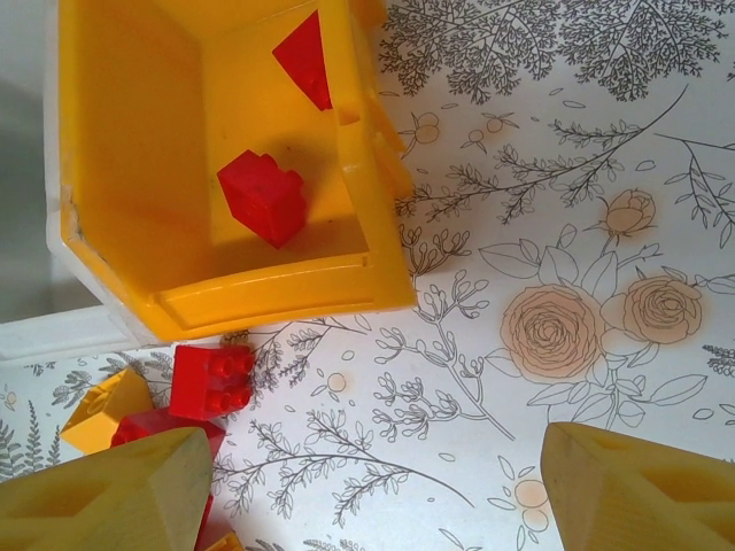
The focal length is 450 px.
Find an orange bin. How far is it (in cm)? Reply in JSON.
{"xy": [175, 86], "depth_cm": 22.7}
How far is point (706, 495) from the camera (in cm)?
6.8
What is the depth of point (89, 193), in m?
0.17
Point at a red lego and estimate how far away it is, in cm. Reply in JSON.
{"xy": [264, 198], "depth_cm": 18.9}
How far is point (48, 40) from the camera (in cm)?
18.3
